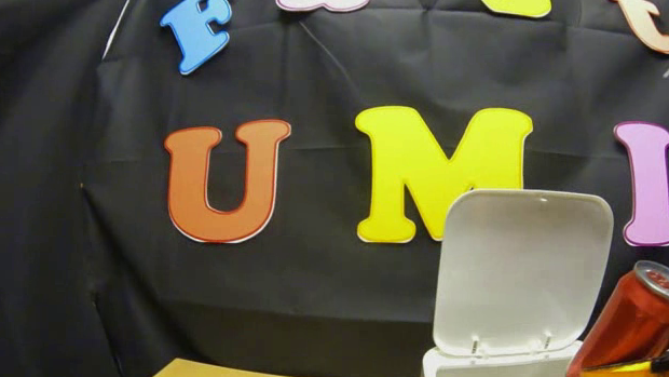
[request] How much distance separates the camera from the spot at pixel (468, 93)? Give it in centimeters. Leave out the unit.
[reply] 62
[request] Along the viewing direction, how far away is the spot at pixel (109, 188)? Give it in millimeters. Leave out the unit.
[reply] 730
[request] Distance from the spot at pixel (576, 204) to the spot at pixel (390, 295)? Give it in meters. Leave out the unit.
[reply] 0.41
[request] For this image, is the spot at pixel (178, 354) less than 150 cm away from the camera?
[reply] yes
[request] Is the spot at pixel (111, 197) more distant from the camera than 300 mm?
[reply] yes
